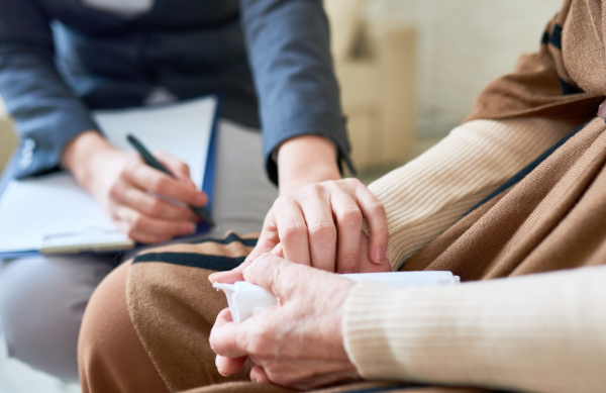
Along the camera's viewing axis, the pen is 69.1 centimeters out.
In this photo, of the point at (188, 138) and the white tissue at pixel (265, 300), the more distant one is the point at (188, 138).
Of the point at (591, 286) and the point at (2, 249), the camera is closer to the point at (591, 286).
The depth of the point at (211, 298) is 51.4 centimeters.
